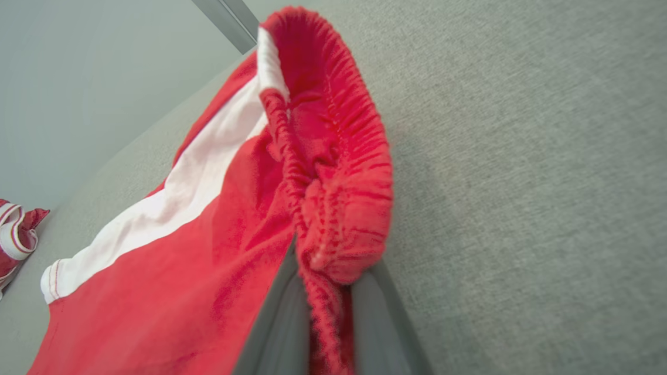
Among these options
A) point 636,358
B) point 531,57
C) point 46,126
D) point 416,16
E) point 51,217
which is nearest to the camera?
point 636,358

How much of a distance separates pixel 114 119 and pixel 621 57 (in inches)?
30.52

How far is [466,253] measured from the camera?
107 mm

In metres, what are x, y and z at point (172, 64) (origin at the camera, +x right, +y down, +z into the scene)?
(-0.318, -0.243, 0.547)

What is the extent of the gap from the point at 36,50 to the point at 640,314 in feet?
2.55

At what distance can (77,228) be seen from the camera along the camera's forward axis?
0.987 feet

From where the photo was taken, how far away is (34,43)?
0.45 metres

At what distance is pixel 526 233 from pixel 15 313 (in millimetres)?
478

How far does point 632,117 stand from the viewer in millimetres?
102

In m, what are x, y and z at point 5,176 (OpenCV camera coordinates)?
(-0.799, -0.027, 0.634)

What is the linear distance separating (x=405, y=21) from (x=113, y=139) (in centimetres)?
72.0

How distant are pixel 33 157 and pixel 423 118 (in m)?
0.88

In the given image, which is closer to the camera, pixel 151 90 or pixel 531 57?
pixel 531 57

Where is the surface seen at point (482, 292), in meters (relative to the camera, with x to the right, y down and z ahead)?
(0.051, 0.036, 0.100)

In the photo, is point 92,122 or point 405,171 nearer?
point 405,171

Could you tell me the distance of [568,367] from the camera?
8.3 centimetres

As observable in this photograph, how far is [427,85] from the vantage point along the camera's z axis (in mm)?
150

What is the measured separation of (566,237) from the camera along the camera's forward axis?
0.10m

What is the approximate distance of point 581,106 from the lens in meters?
0.11

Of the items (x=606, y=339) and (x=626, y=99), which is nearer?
(x=606, y=339)

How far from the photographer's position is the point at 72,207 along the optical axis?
34.5 centimetres

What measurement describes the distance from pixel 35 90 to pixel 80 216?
16.41 inches

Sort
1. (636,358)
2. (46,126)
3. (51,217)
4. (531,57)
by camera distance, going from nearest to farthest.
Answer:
(636,358), (531,57), (51,217), (46,126)
